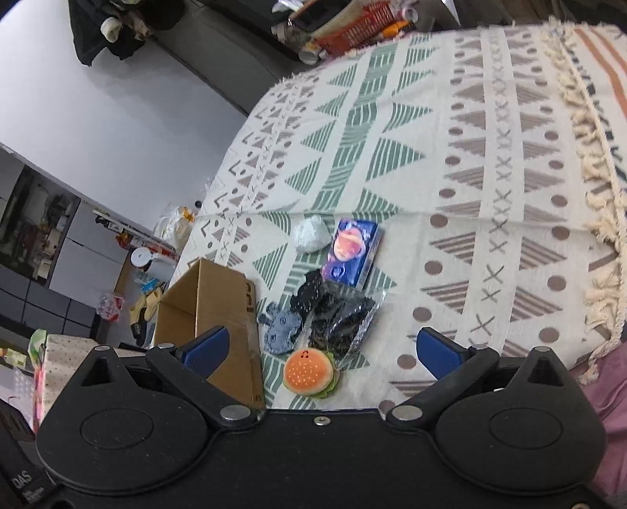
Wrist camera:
For this image, is the camera closer to point (x=518, y=326) or not, when compared with point (x=144, y=127)? Reply YES or NO. YES
Not the pixel distance, the real one: how far is point (x=187, y=198) from point (x=128, y=56)? ~0.873 metres
Report the depth value at point (x=128, y=56). ~0.947 metres
